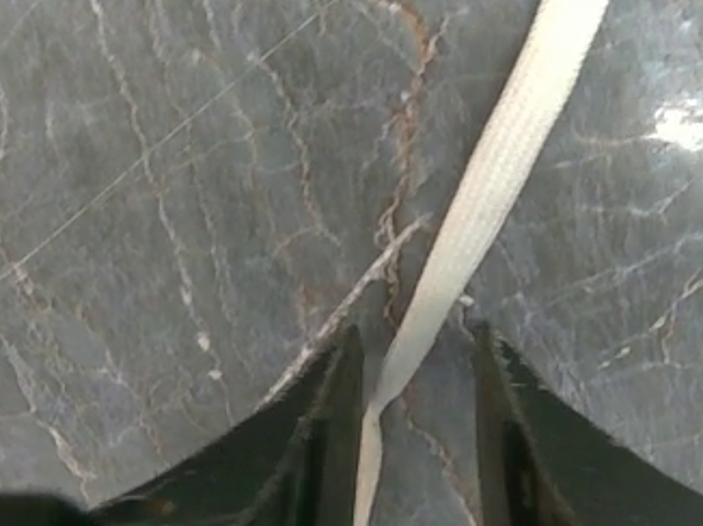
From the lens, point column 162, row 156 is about 15.2 cm away.
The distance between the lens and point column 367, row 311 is 15.4 cm.
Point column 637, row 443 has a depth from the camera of 15.2 cm.
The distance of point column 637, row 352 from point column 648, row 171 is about 3.3 cm.
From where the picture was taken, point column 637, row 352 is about 14.5 cm away.
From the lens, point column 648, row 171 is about 13.3 cm away.
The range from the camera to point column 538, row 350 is 14.9 cm.
